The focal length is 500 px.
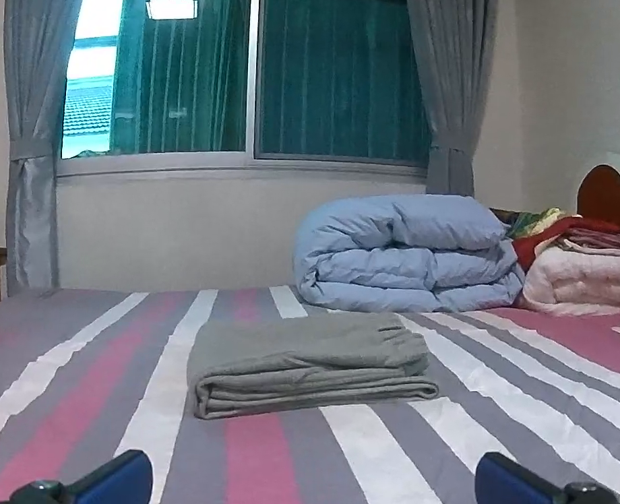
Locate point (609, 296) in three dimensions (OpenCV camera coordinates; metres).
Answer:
(0.761, 0.086, 1.124)

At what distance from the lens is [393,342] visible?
59.5 centimetres

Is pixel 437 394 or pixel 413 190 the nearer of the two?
pixel 437 394

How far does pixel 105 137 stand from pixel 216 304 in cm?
111.6

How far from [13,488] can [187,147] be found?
175.7cm

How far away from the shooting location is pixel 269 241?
1.986 m

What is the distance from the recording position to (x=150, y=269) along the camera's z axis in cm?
187.9

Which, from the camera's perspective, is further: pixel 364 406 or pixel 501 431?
pixel 364 406

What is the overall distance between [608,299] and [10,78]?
211.1 cm

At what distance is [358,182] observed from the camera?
2068 mm

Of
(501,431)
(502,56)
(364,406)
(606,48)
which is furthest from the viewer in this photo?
(502,56)

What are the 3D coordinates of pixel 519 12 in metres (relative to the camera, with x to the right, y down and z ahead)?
(0.977, -1.192, 2.090)

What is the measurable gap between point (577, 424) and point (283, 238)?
1.612 meters

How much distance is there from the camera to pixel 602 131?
1.606m

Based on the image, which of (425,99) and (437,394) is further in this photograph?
(425,99)

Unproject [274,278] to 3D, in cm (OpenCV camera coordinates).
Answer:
(-13.9, 10.4, 198.6)

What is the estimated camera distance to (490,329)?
90.9 centimetres

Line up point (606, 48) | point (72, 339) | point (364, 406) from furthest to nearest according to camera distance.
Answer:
point (606, 48)
point (72, 339)
point (364, 406)

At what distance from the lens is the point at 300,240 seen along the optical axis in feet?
4.024

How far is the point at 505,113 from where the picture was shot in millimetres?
2150

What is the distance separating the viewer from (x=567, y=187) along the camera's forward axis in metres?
1.835

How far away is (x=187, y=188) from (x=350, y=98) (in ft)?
2.539

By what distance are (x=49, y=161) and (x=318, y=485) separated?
5.813 feet
